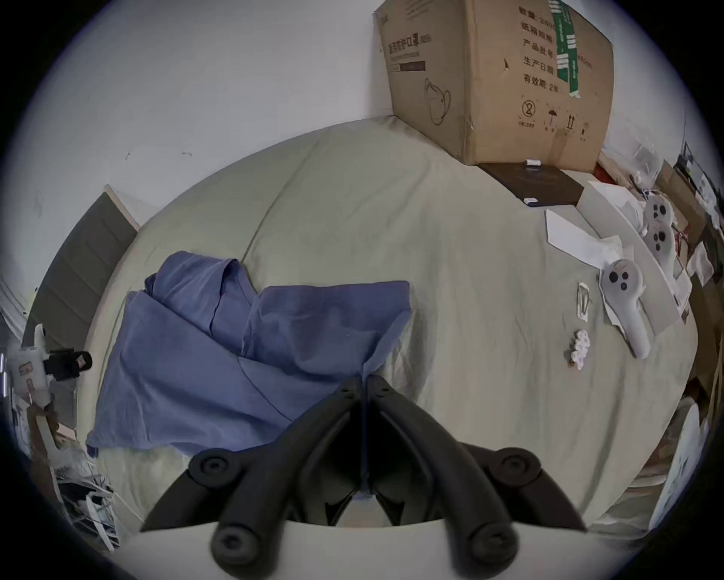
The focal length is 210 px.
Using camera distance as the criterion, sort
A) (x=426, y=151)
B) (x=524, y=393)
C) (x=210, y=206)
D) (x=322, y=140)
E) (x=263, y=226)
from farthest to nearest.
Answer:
1. (x=322, y=140)
2. (x=210, y=206)
3. (x=426, y=151)
4. (x=263, y=226)
5. (x=524, y=393)

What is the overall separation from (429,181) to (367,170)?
0.416ft

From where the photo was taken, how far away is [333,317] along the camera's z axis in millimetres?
205

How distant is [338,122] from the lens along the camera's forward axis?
710mm

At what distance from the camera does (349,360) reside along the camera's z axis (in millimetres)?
176

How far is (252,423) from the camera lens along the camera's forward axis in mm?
156

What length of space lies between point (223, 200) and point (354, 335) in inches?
21.09

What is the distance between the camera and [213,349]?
0.199 meters

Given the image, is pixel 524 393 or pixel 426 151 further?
pixel 426 151

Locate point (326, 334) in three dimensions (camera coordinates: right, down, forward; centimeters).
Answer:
(-3.3, 4.0, 19.4)

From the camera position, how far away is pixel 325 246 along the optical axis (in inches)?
10.72

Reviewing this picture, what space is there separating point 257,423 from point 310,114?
0.980 metres

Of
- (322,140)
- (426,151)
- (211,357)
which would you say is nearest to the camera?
(211,357)

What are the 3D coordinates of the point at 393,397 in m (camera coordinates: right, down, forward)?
(0.014, 0.046, 0.085)

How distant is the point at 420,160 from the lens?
380mm

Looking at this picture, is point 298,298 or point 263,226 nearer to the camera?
point 298,298

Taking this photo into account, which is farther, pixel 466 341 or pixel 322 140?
pixel 322 140

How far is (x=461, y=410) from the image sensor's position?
14.2cm

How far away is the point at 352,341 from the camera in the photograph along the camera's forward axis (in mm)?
187

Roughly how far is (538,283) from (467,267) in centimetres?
8.9

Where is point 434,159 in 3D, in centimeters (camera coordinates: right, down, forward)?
(15.2, -27.1, 37.7)

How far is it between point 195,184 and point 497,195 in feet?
3.817

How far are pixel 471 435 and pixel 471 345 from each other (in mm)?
78
